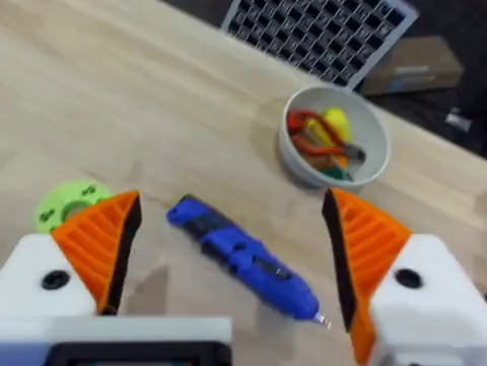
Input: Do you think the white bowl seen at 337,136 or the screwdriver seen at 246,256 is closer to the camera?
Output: screwdriver
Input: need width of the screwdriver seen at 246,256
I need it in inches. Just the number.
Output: 2.0
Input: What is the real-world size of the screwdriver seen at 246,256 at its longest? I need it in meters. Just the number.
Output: 0.227
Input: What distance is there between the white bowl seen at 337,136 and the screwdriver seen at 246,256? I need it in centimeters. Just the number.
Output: 20.6
